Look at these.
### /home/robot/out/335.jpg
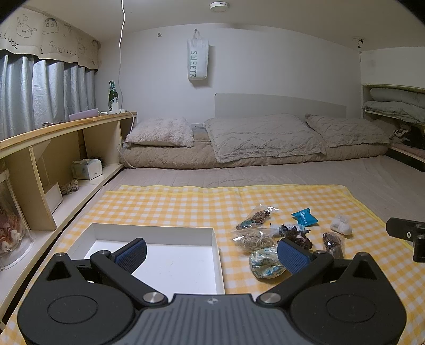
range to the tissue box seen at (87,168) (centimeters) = 78.0
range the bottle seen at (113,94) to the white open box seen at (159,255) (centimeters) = 122.6
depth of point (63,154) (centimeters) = 75.7
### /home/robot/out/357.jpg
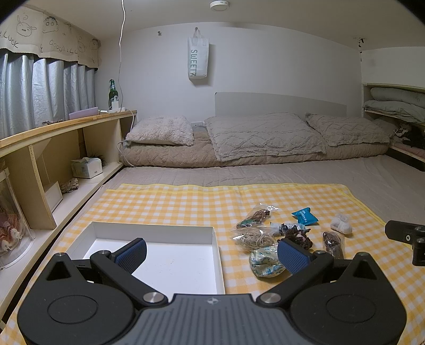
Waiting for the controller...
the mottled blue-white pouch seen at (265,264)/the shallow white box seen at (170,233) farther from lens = shallow white box
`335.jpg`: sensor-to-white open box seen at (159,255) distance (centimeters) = 43.0
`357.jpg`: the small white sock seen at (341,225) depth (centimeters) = 46.0
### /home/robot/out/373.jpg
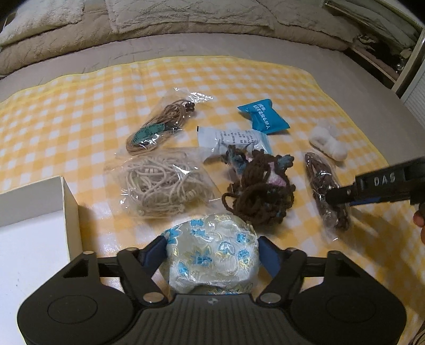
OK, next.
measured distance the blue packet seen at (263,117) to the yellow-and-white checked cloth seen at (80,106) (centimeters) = 31.3
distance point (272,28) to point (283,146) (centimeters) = 80.1
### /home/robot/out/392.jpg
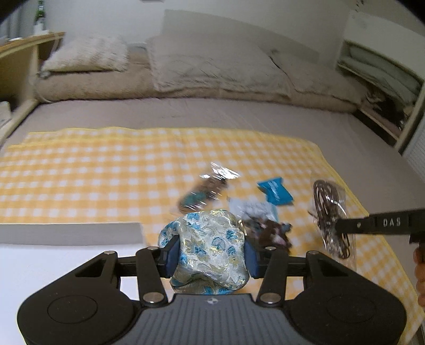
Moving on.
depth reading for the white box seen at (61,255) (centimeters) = 22.3
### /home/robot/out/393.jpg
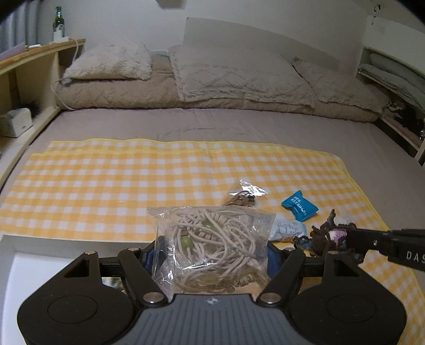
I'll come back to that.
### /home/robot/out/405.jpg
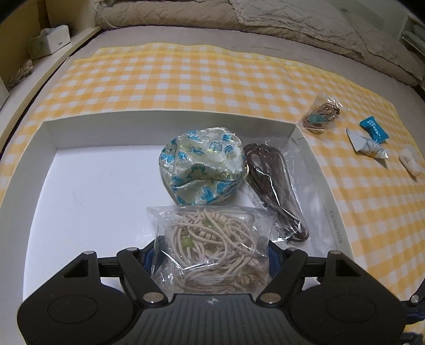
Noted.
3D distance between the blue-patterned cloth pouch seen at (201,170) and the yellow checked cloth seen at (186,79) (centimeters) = 25.0
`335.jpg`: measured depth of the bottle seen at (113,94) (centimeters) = 112.5
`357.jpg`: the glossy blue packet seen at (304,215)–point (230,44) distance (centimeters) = 125.5
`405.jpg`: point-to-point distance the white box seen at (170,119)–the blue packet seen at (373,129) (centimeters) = 41.8
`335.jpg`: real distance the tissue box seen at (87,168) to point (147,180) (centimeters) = 29.9
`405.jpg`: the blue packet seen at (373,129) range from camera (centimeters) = 31.0
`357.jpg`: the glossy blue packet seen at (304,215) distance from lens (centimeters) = 53.8
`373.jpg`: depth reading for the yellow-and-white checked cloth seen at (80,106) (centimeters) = 26.5
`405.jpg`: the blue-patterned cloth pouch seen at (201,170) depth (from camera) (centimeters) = 16.1
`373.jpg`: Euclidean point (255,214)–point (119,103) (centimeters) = 28.1
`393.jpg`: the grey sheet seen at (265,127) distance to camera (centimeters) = 69.5
